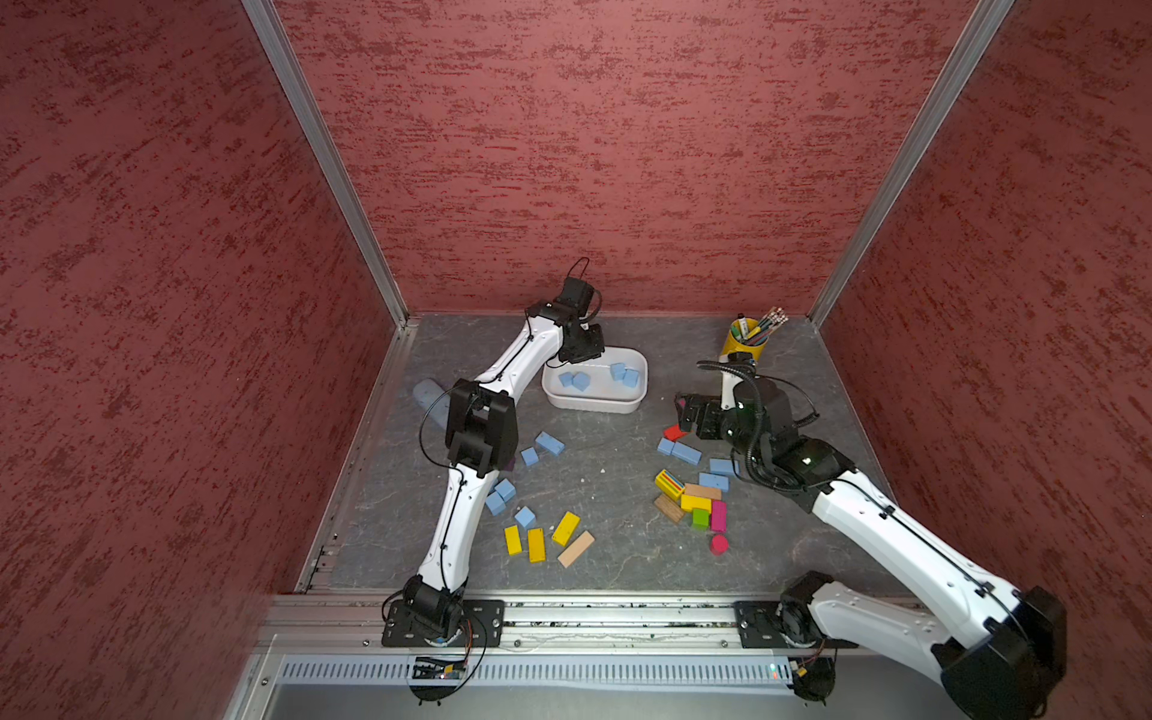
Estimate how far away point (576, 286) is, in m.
0.833
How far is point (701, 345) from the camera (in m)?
1.177
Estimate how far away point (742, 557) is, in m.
0.833
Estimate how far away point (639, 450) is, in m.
0.974
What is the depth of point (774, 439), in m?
0.570
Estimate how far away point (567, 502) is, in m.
0.898
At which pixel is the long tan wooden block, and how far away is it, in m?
(569, 554), 0.821 m
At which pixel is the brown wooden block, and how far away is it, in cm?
(663, 501), 88.6 cm
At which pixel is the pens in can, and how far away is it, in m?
(756, 334), 1.016 m
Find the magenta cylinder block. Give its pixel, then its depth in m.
(719, 545), 0.828 m
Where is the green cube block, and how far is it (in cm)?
(700, 521), 84.6 cm
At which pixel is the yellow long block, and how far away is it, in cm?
(565, 530), 85.0 cm
